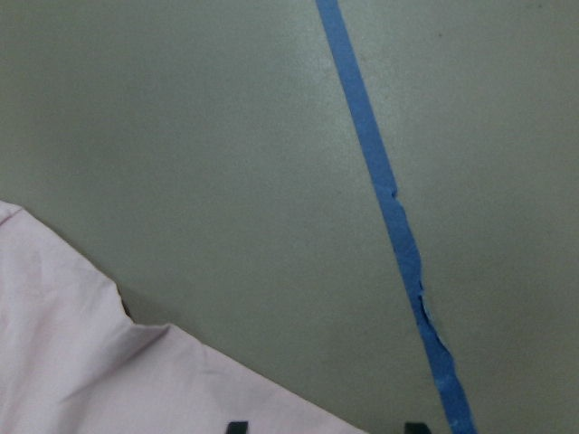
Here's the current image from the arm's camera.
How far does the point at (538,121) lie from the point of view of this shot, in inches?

It's roughly 7.3 in from the lens.

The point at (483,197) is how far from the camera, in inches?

Depth: 7.1 in.

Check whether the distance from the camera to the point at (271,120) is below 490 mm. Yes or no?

Yes.

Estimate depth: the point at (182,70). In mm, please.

213 mm from the camera.

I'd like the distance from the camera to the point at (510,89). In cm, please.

Maybe 18.9 cm.

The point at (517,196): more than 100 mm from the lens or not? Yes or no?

Yes.

